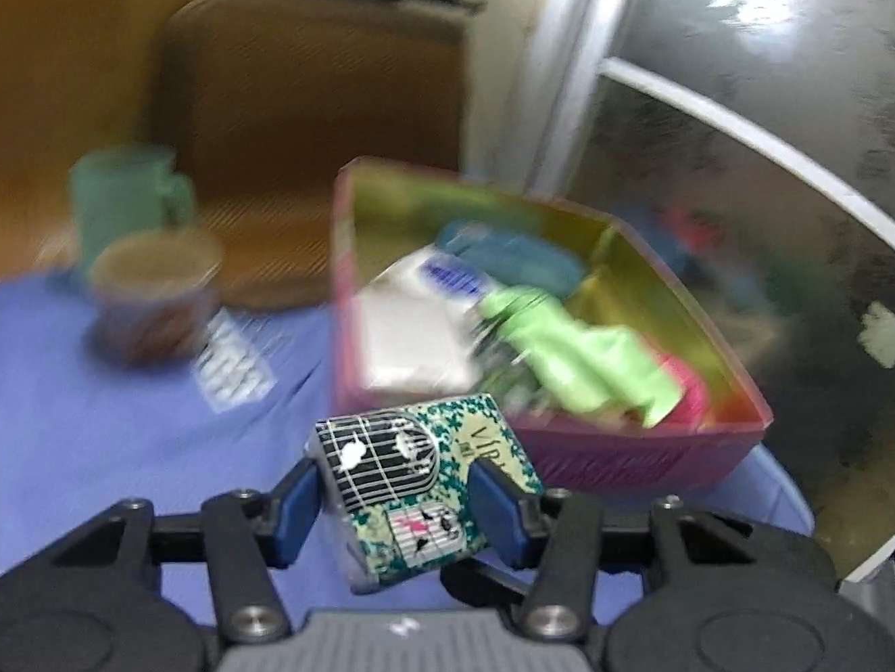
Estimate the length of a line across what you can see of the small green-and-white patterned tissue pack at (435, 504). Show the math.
Physical size ≈ 4.7 cm
Opposite edges: (405, 407), (454, 561)
Size in the image = √((454 − 405)² + (561 − 407)²) = 162 px
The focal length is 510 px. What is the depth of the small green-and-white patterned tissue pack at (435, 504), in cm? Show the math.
Depth = focal length × physical size ÷ size in the image = 510 × 4.7 ÷ 162 = 14.8 cm
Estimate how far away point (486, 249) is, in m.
0.454
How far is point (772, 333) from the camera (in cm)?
47.2
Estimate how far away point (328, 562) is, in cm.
21.8
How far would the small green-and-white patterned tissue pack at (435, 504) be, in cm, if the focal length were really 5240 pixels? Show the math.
Depth = focal length × physical size ÷ size in the image = 5240 × 4.7 ÷ 162 = 152.0 cm
